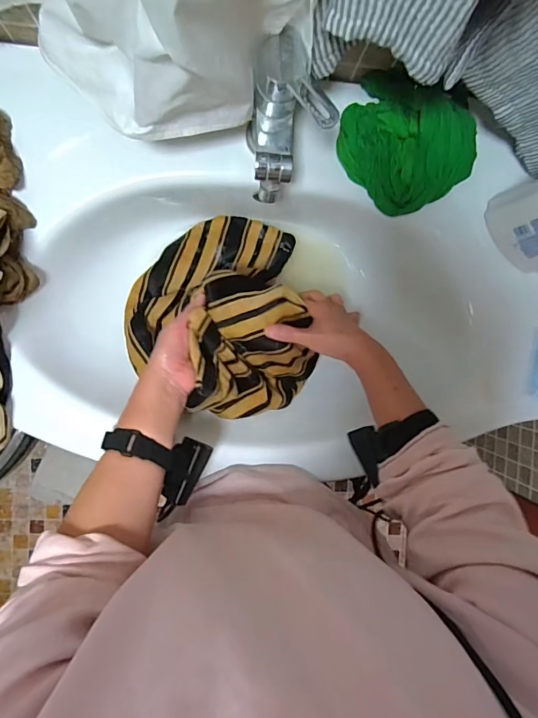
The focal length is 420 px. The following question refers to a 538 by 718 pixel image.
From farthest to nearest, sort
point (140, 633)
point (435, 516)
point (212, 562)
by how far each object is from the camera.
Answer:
point (435, 516) → point (212, 562) → point (140, 633)

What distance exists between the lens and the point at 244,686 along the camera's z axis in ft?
0.74

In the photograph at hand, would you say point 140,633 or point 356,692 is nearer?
point 356,692

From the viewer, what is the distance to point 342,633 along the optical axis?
0.26 meters

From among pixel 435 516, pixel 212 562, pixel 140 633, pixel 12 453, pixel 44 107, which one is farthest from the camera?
pixel 12 453

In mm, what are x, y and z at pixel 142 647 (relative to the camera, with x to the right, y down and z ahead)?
(-74, 169, 245)

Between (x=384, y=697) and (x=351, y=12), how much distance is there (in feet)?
1.47

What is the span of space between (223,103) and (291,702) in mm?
467

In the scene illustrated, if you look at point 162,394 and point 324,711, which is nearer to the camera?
point 324,711

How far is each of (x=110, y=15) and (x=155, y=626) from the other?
428 millimetres

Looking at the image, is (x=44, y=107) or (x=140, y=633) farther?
(x=44, y=107)

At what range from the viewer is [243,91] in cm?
39.6

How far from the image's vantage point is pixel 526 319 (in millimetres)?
584

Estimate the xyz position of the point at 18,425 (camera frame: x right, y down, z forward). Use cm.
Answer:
(-30.1, 8.0, 50.0)

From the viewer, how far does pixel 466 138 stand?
49.8cm

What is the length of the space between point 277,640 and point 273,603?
3.1cm

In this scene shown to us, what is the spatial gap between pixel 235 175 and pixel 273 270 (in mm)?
148

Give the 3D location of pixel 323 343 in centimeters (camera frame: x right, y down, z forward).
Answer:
(6.5, -1.9, 49.7)

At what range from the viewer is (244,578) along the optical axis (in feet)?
1.03

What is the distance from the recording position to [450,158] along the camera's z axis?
49.4 cm

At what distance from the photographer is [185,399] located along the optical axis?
47.9 cm

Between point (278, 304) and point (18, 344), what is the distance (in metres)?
0.33

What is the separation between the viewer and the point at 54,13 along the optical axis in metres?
0.36
